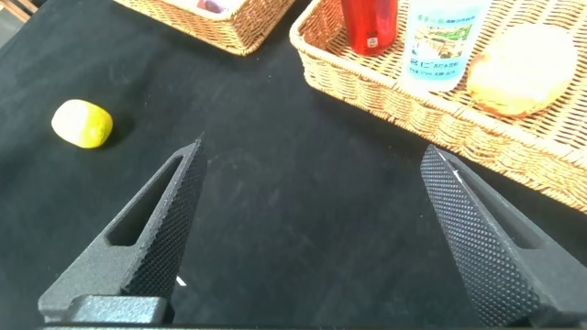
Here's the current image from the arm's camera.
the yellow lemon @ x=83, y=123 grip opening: 7.4 cm
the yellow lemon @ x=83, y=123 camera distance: 39.8 cm
